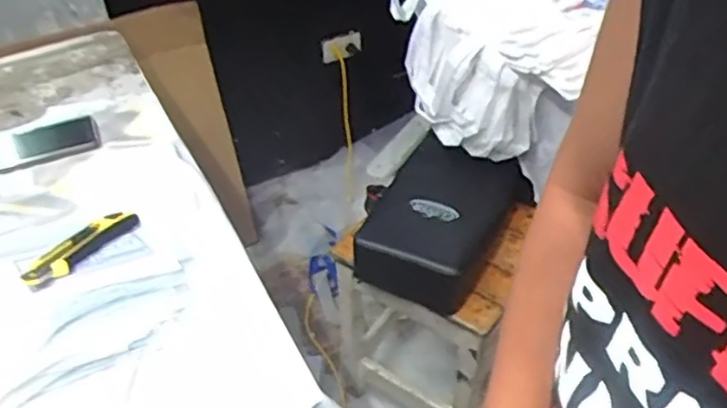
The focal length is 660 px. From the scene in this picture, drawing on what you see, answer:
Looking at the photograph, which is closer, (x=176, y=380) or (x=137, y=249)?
(x=176, y=380)

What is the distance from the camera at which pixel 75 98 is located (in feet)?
3.341

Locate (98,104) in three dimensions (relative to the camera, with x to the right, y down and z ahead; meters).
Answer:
(-0.403, -0.152, 1.008)

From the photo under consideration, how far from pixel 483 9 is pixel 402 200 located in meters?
0.343

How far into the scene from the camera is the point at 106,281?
678 millimetres

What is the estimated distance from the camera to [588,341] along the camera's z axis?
0.953ft

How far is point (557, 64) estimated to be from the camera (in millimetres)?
960

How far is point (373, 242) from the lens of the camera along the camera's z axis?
1076mm

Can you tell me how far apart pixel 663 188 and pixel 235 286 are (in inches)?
22.14

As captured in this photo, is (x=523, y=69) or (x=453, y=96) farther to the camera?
(x=453, y=96)

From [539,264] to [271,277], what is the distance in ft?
4.681

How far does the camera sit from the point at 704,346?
0.733 feet

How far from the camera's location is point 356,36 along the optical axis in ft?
6.191

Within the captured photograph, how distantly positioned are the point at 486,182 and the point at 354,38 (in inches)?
34.58

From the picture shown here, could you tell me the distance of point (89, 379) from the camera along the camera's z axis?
0.635m

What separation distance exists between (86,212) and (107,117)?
0.686 ft

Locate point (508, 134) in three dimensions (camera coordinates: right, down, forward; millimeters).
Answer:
(246, -118, 1129)

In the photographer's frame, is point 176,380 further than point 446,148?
No

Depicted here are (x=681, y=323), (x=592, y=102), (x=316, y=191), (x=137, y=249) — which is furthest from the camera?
(x=316, y=191)

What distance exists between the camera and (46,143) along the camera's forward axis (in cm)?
93.9

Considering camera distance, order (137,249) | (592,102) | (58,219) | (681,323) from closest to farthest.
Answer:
(681,323) < (592,102) < (137,249) < (58,219)

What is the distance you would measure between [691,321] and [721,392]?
2.5cm

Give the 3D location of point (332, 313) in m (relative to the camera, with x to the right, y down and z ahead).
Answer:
(-0.077, 0.274, 1.656)
